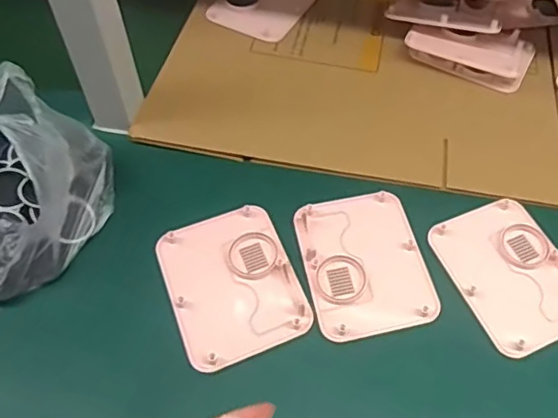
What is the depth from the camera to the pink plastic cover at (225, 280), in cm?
46.5
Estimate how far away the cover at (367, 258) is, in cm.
48.2
